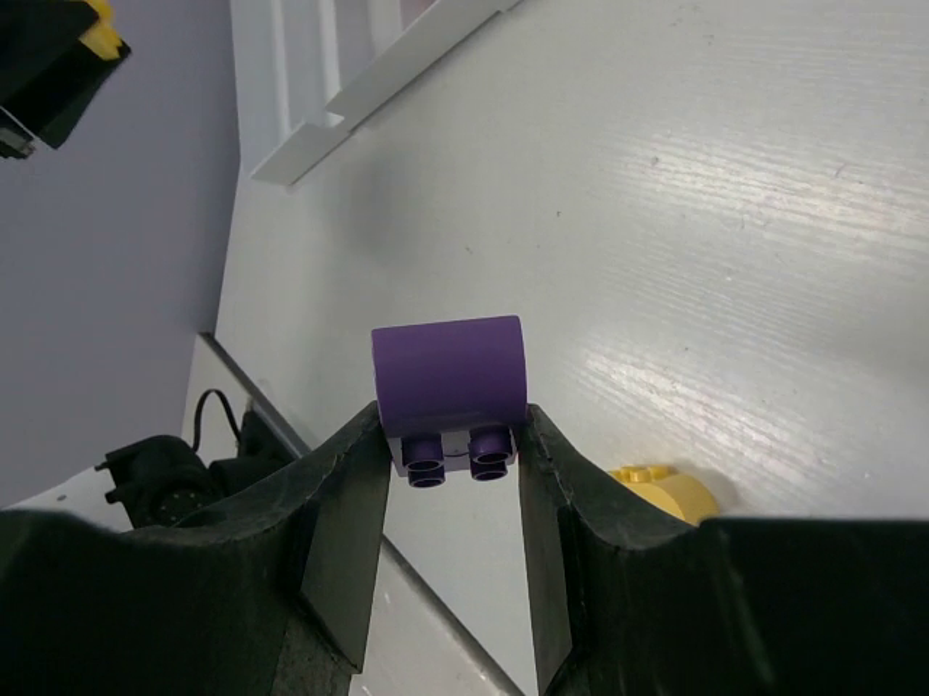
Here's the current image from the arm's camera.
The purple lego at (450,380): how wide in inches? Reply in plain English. Maybe 1.2 in.
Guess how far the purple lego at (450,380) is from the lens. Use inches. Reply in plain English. It's 4.8 in away.
